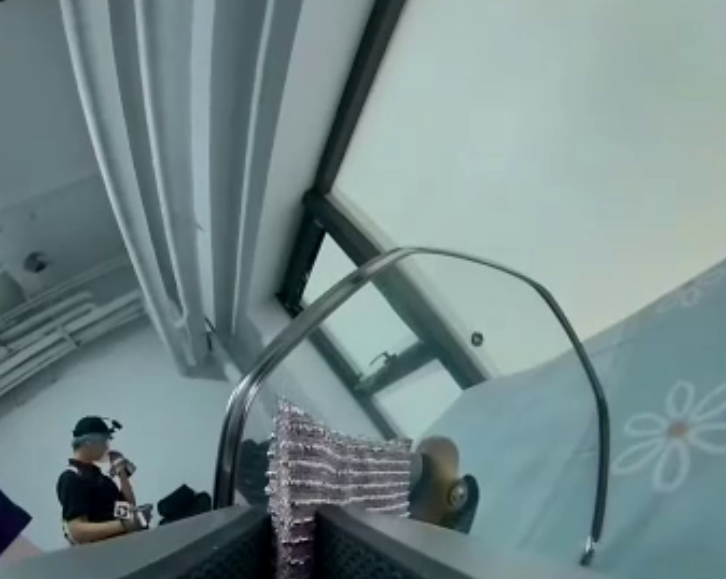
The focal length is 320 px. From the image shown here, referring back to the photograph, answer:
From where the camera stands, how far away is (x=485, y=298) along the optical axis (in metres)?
1.271

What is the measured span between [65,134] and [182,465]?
286.1 cm

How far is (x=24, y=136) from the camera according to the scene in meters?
1.337

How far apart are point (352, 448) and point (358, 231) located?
1473 millimetres

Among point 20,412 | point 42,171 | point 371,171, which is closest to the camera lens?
point 371,171

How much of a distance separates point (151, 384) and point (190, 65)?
278.3 cm

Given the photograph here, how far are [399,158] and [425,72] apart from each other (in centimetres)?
33.0

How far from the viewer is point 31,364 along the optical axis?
1954 mm

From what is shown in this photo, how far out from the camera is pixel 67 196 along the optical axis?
1.882m

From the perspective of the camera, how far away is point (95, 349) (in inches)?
97.59

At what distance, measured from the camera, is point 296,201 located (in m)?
1.594

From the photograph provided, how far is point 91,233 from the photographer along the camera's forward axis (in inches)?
89.64

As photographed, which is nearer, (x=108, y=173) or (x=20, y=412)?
(x=108, y=173)

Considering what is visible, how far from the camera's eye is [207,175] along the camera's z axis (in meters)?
1.354

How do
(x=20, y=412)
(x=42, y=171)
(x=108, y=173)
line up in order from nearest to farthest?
(x=108, y=173) → (x=42, y=171) → (x=20, y=412)

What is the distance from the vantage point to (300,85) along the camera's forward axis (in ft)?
3.336

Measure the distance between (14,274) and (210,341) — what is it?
1.945m

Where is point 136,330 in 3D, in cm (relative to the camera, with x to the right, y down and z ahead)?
(-225.7, 35.2, 274.0)

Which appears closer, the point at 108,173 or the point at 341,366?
the point at 108,173

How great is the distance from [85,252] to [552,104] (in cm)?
339.6

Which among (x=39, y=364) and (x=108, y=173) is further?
(x=39, y=364)

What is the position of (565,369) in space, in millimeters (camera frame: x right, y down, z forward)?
(422, 148, 628)

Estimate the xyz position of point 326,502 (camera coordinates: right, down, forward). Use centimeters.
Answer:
(-1.0, 6.9, 9.0)
